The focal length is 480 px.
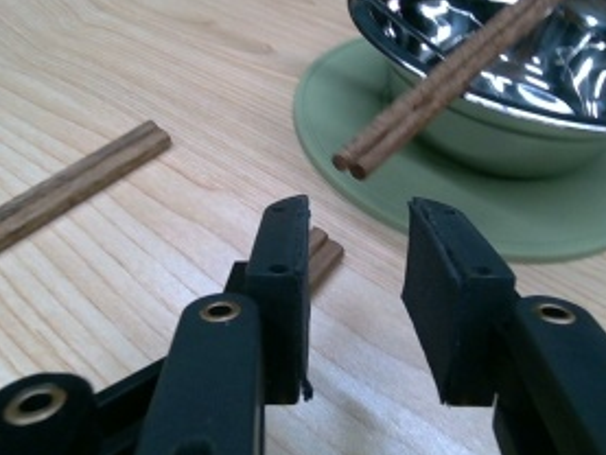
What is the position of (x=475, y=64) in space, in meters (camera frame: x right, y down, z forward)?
(0.050, -0.047, 0.135)

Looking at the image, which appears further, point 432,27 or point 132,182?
point 432,27

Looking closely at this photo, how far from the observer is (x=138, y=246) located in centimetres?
15.8

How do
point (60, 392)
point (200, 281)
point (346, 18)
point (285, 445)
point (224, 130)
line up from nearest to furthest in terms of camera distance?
point (60, 392)
point (285, 445)
point (200, 281)
point (224, 130)
point (346, 18)

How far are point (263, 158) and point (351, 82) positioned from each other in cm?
6.5

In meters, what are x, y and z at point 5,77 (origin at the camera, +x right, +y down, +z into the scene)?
(-0.133, -0.067, 0.216)

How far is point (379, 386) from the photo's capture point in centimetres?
13.1

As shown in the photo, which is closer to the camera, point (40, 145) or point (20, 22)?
point (40, 145)

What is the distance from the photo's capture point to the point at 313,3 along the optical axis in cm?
28.8

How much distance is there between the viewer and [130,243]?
0.159m

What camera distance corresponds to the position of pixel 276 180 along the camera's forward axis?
0.183m

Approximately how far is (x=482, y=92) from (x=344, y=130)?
7.1 centimetres

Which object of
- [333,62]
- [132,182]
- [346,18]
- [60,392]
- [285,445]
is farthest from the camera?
[346,18]

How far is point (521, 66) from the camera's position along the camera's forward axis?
0.695 ft

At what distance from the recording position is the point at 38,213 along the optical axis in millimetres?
158

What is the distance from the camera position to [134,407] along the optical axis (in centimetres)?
6.9

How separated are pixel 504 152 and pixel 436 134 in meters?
0.025

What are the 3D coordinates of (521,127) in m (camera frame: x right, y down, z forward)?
(0.067, -0.031, 0.143)

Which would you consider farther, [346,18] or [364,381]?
[346,18]

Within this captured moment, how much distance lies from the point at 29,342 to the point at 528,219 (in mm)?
166

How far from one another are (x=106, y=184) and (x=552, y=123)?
0.487 feet

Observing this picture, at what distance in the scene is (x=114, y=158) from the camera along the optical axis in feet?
0.580

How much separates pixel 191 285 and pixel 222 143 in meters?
0.069
